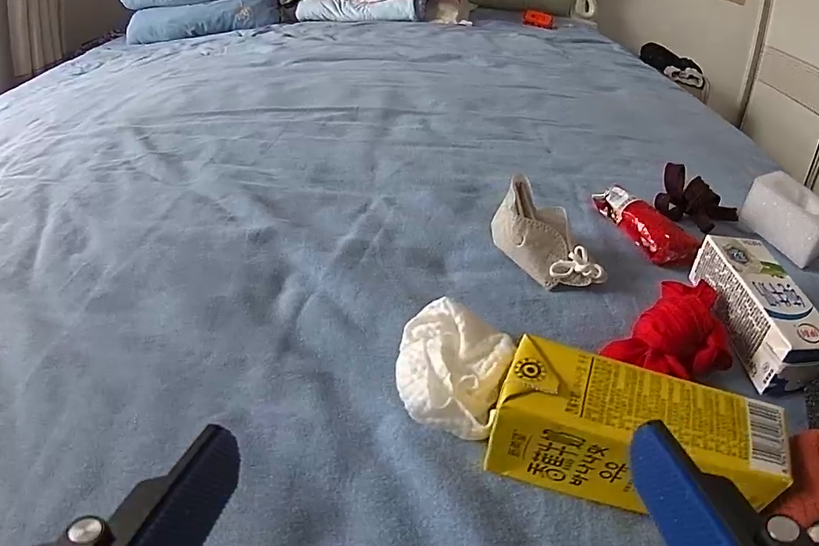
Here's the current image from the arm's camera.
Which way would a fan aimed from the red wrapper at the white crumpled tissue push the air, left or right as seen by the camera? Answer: Left.
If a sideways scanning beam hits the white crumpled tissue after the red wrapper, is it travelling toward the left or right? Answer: Left.
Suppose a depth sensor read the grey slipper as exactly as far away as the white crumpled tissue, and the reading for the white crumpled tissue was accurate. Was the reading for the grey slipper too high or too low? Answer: Too low.
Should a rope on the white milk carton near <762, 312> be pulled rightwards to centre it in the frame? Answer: No.
